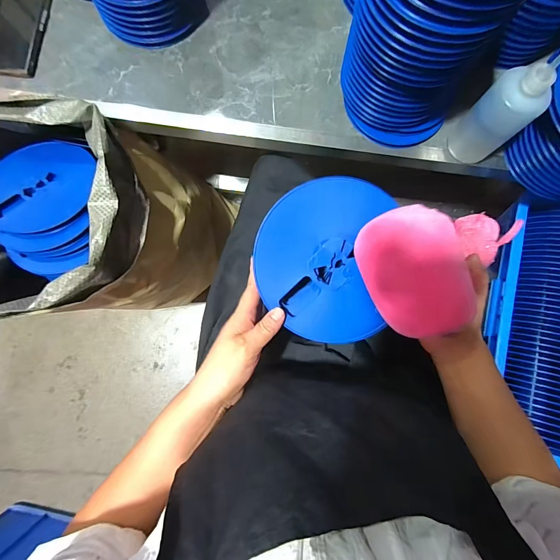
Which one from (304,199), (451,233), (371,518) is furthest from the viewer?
(304,199)

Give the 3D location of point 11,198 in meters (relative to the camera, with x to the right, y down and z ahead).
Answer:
(-0.413, -0.127, 0.512)

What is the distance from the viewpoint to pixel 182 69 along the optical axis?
0.53m

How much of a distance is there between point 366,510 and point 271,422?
10.2 cm

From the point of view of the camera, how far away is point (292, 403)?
29.4 cm

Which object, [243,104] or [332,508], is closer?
[332,508]

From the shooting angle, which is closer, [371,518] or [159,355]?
[371,518]

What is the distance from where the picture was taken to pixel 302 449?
24.4 centimetres

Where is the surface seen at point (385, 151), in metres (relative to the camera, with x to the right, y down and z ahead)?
(0.186, -0.226, 0.543)

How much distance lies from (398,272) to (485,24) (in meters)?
0.28

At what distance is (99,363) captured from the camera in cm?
91.0

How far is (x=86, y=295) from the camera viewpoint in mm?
476

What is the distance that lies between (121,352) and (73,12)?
0.75 m

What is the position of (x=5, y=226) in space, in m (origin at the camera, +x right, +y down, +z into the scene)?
(-0.414, -0.083, 0.505)

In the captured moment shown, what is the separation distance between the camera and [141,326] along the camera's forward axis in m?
0.91

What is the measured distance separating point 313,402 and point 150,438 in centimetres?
16.6

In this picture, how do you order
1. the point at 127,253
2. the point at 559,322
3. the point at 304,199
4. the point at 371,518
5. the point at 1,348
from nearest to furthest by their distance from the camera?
1. the point at 371,518
2. the point at 304,199
3. the point at 127,253
4. the point at 559,322
5. the point at 1,348

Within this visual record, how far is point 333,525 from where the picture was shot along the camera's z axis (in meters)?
0.19

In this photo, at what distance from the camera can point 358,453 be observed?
23.1 cm

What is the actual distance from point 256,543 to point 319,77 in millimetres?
600

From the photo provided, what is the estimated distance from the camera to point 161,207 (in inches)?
21.87

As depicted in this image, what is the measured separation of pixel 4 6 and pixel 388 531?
851 millimetres

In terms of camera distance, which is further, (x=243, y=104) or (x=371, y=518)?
(x=243, y=104)
